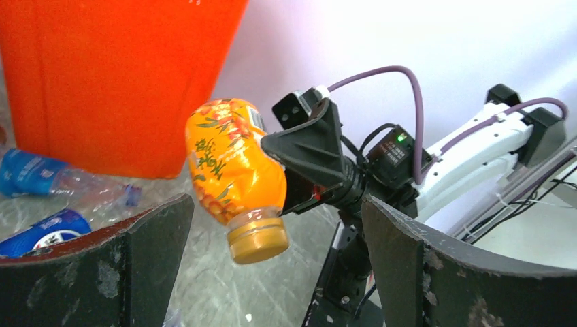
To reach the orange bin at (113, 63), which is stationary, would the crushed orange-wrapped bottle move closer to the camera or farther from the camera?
Farther.

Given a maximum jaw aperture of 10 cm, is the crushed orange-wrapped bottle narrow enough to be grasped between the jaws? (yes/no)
Yes.

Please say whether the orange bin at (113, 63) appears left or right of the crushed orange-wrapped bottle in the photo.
Left.

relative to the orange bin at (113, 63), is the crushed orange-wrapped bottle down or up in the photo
Down.

